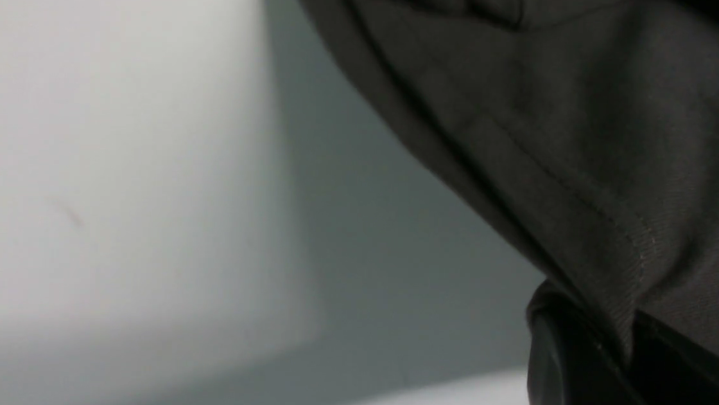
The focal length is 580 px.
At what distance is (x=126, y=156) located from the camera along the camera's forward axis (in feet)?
0.63

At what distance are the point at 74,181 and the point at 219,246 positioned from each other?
0.05 metres

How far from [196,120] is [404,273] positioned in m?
0.09

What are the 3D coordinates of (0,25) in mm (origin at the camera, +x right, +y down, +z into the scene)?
(-109, -54, 180)

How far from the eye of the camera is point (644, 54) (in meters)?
0.20

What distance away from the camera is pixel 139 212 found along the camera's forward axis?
195mm

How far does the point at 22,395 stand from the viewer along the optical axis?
18.7 centimetres

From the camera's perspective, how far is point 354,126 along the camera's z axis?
19.9cm

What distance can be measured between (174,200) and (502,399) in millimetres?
153

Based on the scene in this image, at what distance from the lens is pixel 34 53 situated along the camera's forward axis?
183 millimetres

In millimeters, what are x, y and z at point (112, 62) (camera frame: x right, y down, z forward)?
(-80, -45, 190)

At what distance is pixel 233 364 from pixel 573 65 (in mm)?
157

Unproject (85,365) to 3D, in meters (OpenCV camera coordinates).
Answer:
(-0.090, 0.054, 0.193)

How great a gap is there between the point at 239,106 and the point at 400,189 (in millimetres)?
63

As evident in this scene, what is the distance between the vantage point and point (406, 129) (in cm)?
18.7

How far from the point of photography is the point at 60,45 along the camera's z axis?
0.608 feet

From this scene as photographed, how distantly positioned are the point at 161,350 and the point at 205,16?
0.376 ft

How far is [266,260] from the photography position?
208mm
